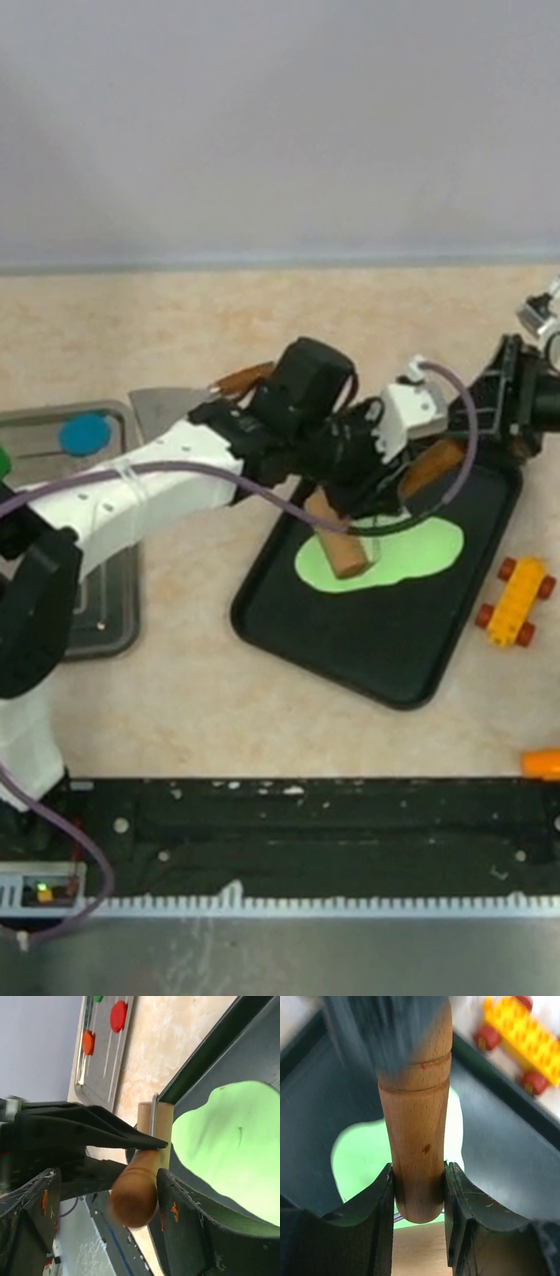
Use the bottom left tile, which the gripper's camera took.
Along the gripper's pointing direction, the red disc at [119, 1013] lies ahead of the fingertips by 0.416 m.
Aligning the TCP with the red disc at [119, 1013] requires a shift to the right.
